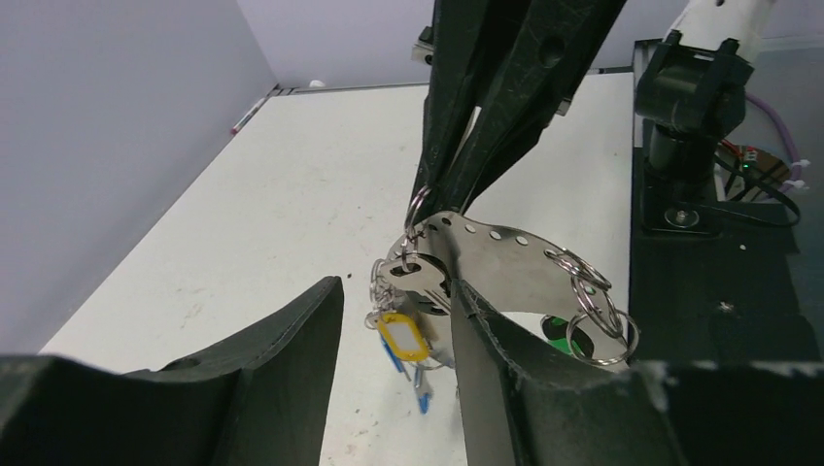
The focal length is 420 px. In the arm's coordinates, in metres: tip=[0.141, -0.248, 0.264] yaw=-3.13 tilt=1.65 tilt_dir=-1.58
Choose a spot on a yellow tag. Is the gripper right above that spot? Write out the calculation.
Yellow tag: pixel (398, 330)
Spot straight below the gripper: below the picture
Error right in the picture ≈ -0.012 m
Error up in the picture ≈ 0.011 m
Picture right, in the arm's axes = (cos(yaw), sin(yaw)) = (cos(-3.13), sin(-3.13)) = (-1.000, -0.012)
Picture up, in the arm's axes = (-sin(yaw), cos(yaw)) = (0.012, -1.000)
Move = error right × picture right + error up × picture up = -0.012 × (-1.000, -0.012) + 0.011 × (0.012, -1.000) = (0.012, -0.011) m
Goal = tip + move = (0.141, -0.248) + (0.012, -0.011) = (0.153, -0.259) m
Length of the move = √(0.012² + (-0.011)²) = 0.016 m
Lined up (within 0.02 m)? 0.016 < 0.02, so yes
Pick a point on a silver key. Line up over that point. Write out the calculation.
Silver key: pixel (422, 281)
Spot straight below the gripper: below the picture
Error right in the picture ≈ 0.007 m
Error up in the picture ≈ 0.010 m
Picture right, in the arm's axes = (cos(yaw), sin(yaw)) = (cos(-3.13), sin(-3.13)) = (-1.000, -0.012)
Picture up, in the arm's axes = (-sin(yaw), cos(yaw)) = (0.012, -1.000)
Move = error right × picture right + error up × picture up = 0.007 × (-1.000, -0.012) + 0.010 × (0.012, -1.000) = (-0.007, -0.010) m
Goal = tip + move = (0.141, -0.248) + (-0.007, -0.010) = (0.134, -0.258) m
Length of the move = √((-0.007)² + (-0.010)²) = 0.012 m
Lined up before moving (within 0.02 m)? 0.012 < 0.02, so yes
